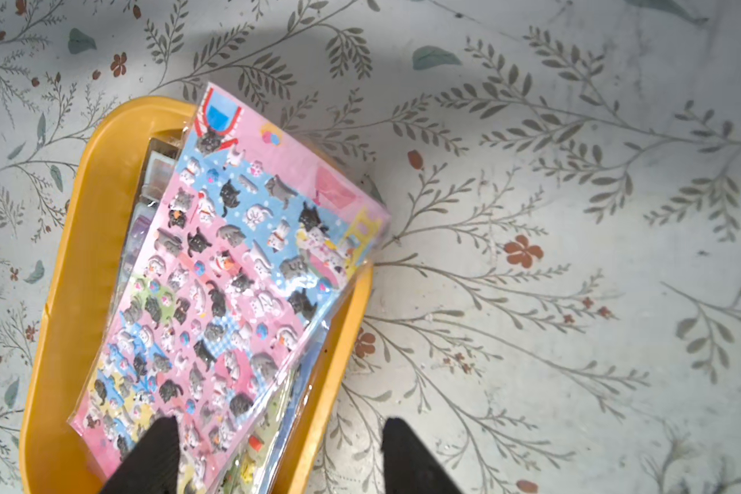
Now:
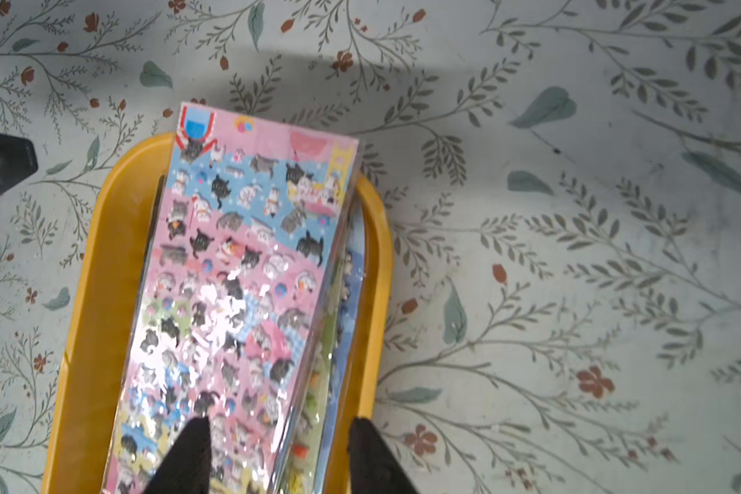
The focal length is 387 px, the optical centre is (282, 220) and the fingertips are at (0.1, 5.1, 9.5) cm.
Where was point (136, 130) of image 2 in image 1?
[73, 98]
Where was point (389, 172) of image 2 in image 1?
[298, 81]
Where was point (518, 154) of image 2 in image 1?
[421, 29]
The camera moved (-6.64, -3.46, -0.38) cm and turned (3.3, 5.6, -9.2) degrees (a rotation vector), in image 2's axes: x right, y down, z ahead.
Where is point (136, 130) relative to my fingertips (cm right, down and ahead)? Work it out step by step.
Match in image 1: (73, 98)
Lens distortion: small
Without the rotation = (73, 98) rotated by (-3.3, -5.6, 9.2) degrees = (48, 80)
Parallax in x = 48 - 136 = -88 px
Pixels from centre = 48 - 282 = -234 px
Depth = (focal length * move right - pixels from centre * move ahead) / parallax = (387 * (-6.64) - (-234) * (-0.38)) / (-88) = (-2569.68 - 88.92) / (-88) = -2658.6 / (-88) = 30.2 cm
Right of the camera ~ -11.4 cm
Down from the camera ~ -6.6 cm
Offset = (right, down, depth) - fingertips = (-11.4, -6.6, 30.2) - (0.1, 5.1, 9.5) = (-11.5, -11.7, 20.7) cm
Would the fingertips close on that exact spot? no
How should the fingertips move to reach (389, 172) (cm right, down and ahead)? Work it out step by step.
Match in image 1: (298, 81)
Lens distortion: small
Without the rotation = (298, 81) rotated by (-3.3, -5.6, 9.2) degrees = (280, 107)
Parallax in x = 280 - 389 = -109 px
Pixels from centre = 280 - 282 = -2 px
Depth = (focal length * move right - pixels from centre * move ahead) / parallax = (387 * (-6.64) - (-2) * (-0.38)) / (-109) = (-2569.68 - 0.76) / (-109) = -2570.44 / (-109) = 23.6 cm
Right of the camera ~ 6.5 cm
Down from the camera ~ -2.7 cm
Offset = (right, down, depth) - fingertips = (6.5, -2.7, 23.6) - (0.1, 5.1, 9.5) = (6.4, -7.8, 14.1) cm
Would the fingertips close on that exact spot? no
